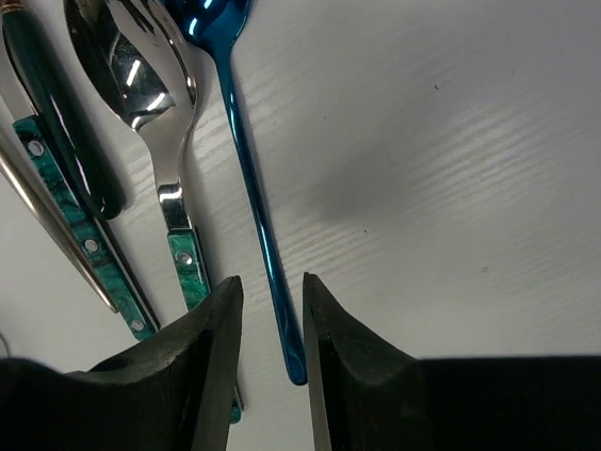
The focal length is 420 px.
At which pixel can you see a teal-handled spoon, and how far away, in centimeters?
(142,66), 13.7 centimeters

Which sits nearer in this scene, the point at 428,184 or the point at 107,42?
the point at 107,42

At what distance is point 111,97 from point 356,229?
0.342 ft

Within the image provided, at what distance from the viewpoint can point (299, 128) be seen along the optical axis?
157 mm

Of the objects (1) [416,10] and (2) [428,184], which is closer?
(1) [416,10]

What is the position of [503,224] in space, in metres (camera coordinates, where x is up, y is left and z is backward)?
(0.000, -0.077, -0.163)

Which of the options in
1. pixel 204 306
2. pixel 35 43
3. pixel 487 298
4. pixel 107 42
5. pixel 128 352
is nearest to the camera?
pixel 128 352

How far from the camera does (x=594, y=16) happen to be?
0.428ft

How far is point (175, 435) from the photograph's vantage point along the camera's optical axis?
0.064 m

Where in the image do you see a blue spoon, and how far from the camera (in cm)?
(247, 173), 16.5 cm

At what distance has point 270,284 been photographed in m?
0.188

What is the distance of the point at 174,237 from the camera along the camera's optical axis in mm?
174

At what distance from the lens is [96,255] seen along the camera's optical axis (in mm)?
188

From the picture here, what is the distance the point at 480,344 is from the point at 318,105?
4.97 inches

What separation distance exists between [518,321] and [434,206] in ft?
0.215

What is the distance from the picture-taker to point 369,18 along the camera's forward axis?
13.9cm

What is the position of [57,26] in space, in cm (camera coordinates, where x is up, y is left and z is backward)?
(7.4, 9.1, -15.3)

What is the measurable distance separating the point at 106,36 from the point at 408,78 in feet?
0.330

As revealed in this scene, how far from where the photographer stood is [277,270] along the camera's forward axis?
18.4 centimetres
